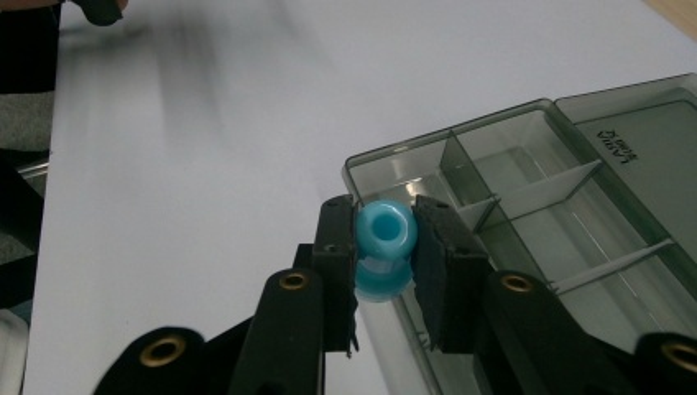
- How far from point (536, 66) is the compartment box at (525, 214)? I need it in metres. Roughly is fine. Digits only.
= 0.14
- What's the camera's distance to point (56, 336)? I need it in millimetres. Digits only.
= 197
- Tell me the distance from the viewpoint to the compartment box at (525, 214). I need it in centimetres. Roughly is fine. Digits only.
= 22
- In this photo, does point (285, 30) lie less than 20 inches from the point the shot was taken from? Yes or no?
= Yes
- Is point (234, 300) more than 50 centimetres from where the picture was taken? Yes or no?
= No
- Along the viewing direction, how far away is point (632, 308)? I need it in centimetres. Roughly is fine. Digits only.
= 19
